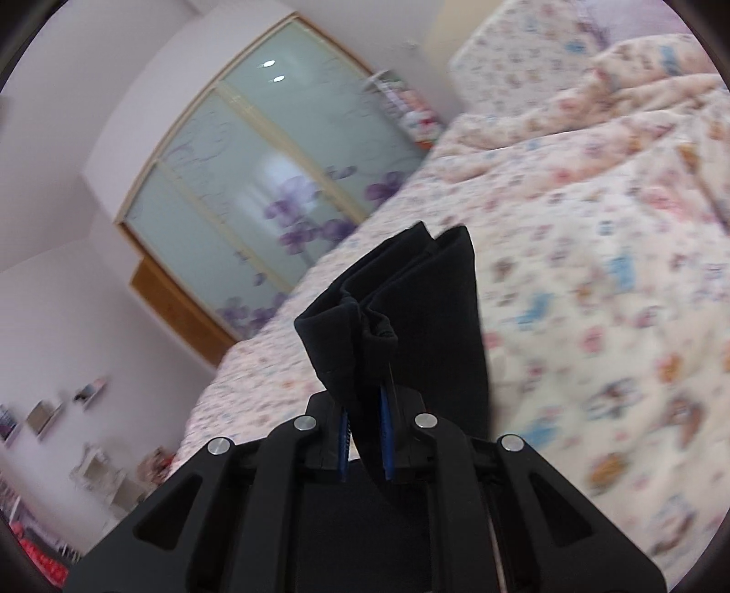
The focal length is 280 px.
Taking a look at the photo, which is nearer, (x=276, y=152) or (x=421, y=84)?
(x=421, y=84)

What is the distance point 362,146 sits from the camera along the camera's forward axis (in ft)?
6.34

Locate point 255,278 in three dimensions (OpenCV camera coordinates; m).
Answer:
(-0.938, -0.162, 2.302)

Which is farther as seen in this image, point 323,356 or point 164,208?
point 164,208

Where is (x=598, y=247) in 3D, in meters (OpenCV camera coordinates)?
(0.244, -0.053, 0.214)

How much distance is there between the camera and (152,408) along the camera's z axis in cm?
212.3

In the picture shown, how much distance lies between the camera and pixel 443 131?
1.61 metres

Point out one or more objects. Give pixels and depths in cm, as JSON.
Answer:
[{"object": "black pants", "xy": [401, 310], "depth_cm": 12.0}]

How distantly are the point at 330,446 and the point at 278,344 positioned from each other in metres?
1.03

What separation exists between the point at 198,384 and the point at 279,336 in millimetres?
2616

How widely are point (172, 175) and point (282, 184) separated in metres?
1.08

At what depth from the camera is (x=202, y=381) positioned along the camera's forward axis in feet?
9.75

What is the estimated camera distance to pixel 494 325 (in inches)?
11.53

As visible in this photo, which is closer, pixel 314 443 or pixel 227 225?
pixel 314 443

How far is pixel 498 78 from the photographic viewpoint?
1.776 feet

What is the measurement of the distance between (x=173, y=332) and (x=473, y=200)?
12.222 ft

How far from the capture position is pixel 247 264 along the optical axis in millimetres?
2248

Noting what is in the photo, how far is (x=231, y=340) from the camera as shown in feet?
8.12
